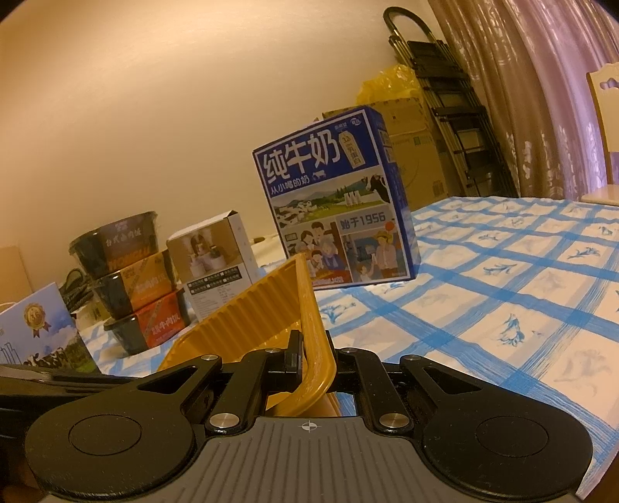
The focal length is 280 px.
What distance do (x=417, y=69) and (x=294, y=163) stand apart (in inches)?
55.70

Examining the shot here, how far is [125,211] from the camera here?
1.15 m

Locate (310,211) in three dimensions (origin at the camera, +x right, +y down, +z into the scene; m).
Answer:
(0.004, -0.096, 0.489)

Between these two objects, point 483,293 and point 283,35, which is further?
point 283,35

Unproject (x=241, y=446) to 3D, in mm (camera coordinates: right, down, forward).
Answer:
(-13, 35, 48)

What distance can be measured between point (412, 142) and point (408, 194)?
0.19 meters

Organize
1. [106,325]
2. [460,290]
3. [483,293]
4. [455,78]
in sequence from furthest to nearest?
[455,78] → [106,325] → [460,290] → [483,293]

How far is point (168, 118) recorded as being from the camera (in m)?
1.14

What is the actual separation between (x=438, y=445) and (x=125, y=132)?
1.55 meters

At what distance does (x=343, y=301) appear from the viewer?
1.489 ft

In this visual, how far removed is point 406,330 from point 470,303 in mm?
91

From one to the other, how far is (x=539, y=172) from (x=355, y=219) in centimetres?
155.4

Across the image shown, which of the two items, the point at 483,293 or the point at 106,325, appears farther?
the point at 106,325

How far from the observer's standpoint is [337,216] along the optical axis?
1.543 ft

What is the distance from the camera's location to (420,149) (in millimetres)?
913

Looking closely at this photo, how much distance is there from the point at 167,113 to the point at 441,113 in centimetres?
141.4

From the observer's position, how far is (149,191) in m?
1.18

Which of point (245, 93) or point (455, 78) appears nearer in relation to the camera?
point (245, 93)

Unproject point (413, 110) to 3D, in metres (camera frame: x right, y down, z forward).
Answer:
(0.378, -0.564, 0.880)

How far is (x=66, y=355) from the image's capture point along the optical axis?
1.225ft

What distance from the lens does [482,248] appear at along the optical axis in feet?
1.51

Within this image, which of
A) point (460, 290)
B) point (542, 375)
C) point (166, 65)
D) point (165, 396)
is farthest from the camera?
point (166, 65)

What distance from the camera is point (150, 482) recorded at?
0.109ft
